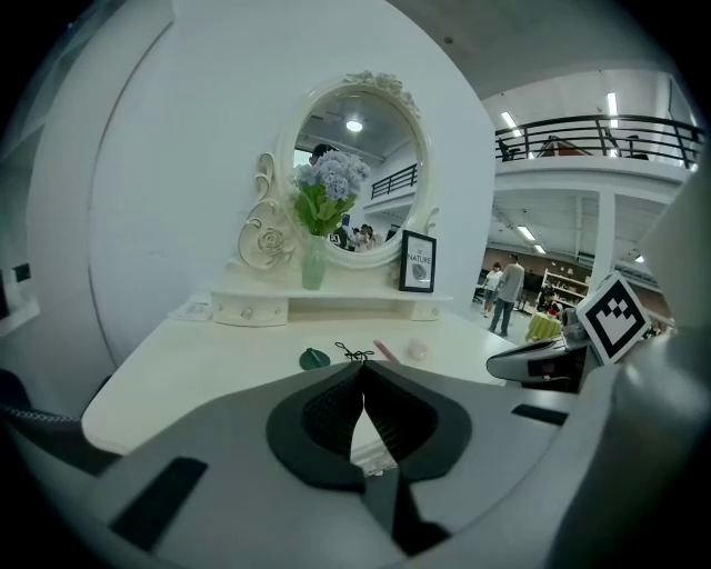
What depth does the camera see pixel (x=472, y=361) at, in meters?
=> Somewhere near 0.34 meters.
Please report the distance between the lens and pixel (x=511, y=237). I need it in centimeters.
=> Pixel (x=511, y=237) sits about 341 centimeters away.
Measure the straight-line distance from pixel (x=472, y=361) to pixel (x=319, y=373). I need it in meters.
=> roughly 0.42 meters
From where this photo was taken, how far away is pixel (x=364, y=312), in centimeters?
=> 55 centimeters from the camera.
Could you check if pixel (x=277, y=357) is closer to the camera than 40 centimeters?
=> Yes.
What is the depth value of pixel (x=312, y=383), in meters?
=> Close to 0.08 meters.
